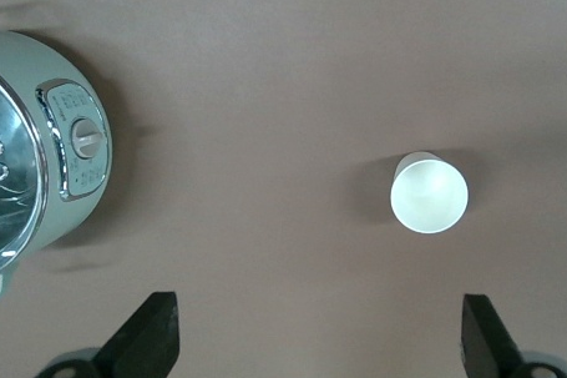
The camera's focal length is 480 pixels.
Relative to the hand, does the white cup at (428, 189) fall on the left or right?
right
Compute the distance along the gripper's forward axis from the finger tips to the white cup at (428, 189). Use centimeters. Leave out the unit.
32.1
